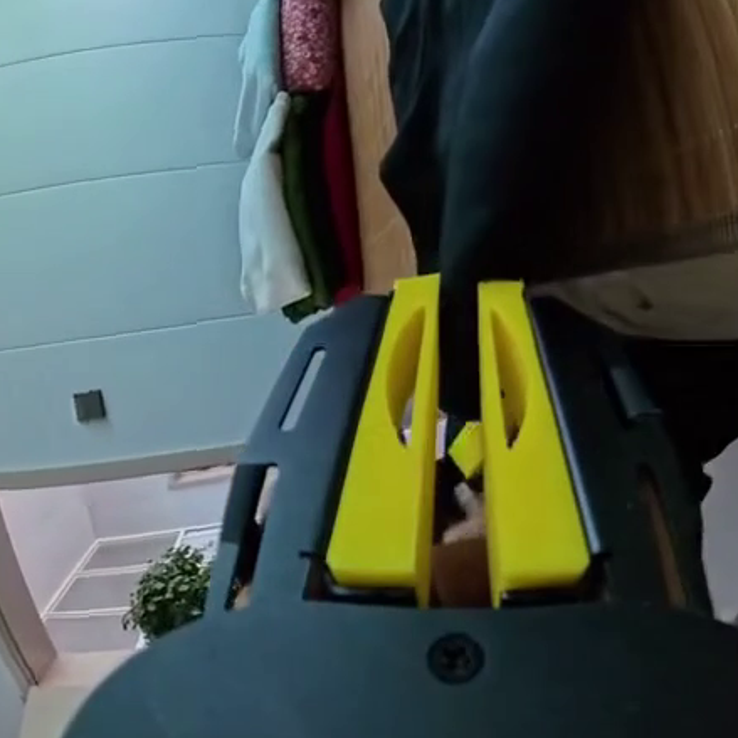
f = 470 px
does the doorway at [111, 560] sit further than 30 feet away from the lens
True or false?
false

From the viewpoint of this shot, is the spot at pixel [173, 577] under 3 feet away? True or false?
false

Camera-to-spot at pixel [194, 407] range (feet)?
roughly 5.4 feet

Would the spot at pixel [209, 81] be farther from the viewpoint than the spot at pixel [631, 57]? True or false?
true

Compared with the spot at pixel [256, 103], is the spot at pixel [217, 101] closer to the camera? True or false?
false

Say the depth of the spot at pixel [187, 84]. Report lengths in feet.
roughly 5.1 feet

How far apart, point to point, are the doorway at [111, 560] and the spot at pixel [194, 407] (feet)?
roughly 10.7 feet

